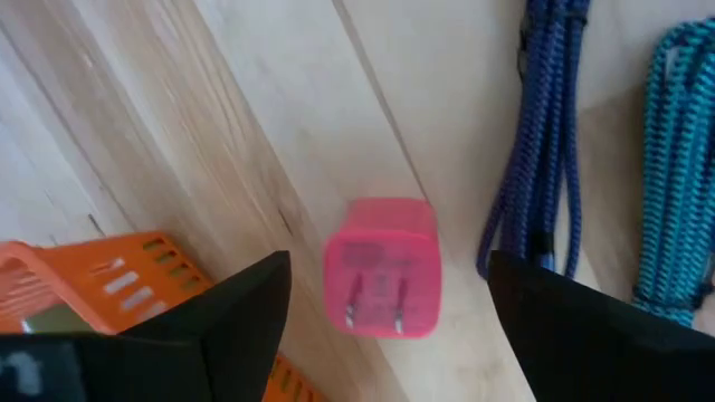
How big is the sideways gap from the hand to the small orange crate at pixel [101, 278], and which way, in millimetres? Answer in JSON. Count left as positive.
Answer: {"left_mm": 92}
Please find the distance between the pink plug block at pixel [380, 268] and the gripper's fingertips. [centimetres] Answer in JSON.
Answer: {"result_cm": 0.6}
